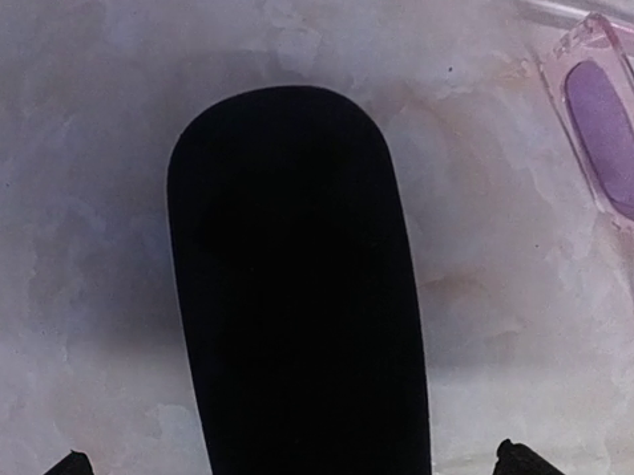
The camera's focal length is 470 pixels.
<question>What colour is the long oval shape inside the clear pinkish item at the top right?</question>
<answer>Purple</answer>
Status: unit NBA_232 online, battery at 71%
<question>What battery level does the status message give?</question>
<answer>71%</answer>
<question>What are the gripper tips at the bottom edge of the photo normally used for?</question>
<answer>They are used for gripping and picking up objects.</answer>
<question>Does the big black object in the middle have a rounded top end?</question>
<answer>Yes, it does</answer>
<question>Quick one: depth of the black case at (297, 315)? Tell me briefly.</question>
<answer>Roughly 113mm from the viewpoint.</answer>
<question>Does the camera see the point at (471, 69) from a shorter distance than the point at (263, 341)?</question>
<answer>no</answer>
